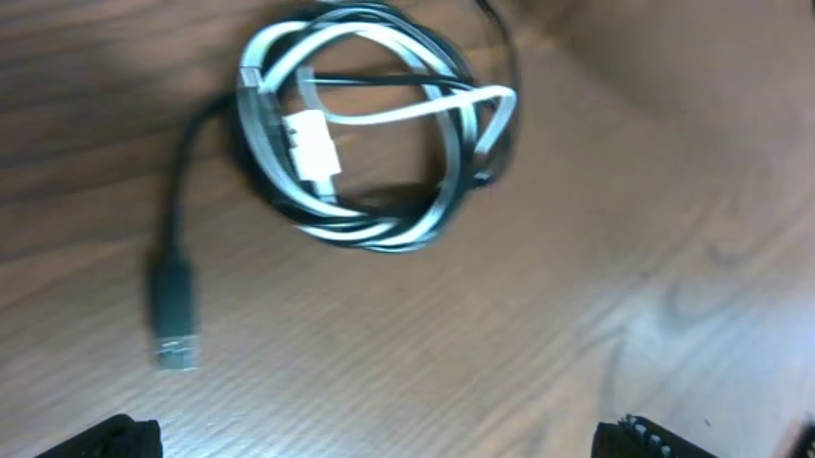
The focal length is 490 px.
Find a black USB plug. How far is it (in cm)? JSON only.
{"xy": [170, 273], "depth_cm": 18.0}
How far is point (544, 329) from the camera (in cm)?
27.6
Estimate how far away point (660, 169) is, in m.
0.34
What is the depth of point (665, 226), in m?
0.34
